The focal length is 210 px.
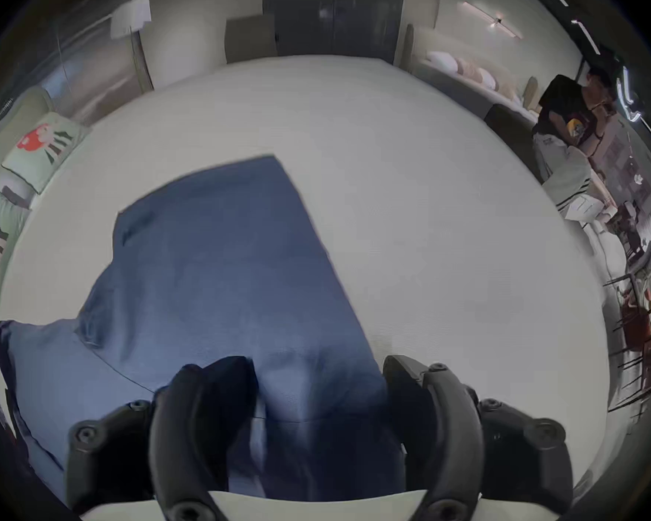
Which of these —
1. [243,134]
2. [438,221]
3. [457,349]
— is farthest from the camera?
[243,134]

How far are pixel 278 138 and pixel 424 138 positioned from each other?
0.595 ft

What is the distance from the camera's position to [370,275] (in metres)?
0.130

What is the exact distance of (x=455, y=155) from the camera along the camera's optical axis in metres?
0.215

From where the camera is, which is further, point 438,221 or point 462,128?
point 462,128

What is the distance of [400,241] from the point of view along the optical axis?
14.3 centimetres

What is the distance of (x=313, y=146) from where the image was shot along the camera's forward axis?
7.57 inches

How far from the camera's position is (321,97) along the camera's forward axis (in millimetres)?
267

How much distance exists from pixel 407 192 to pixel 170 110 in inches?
18.13

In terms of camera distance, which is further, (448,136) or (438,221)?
(448,136)

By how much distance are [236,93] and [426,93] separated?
418 mm

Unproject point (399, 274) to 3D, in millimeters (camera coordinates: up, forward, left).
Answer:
(-9, 131, -48)

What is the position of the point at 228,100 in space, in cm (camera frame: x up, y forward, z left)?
(27.3, 26.5, 16.2)

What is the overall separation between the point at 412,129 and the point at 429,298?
0.236m

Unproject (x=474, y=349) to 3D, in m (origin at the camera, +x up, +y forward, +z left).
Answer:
(-0.059, 0.109, -0.100)

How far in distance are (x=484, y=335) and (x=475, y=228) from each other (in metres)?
0.095

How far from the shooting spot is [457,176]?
191mm

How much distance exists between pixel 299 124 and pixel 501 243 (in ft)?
0.824

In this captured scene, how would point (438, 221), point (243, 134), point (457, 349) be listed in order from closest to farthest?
1. point (457, 349)
2. point (438, 221)
3. point (243, 134)

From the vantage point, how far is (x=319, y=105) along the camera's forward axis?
249 mm

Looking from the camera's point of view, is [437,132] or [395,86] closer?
[437,132]

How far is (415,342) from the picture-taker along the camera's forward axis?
0.367 feet

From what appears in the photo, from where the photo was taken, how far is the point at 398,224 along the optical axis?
150 mm
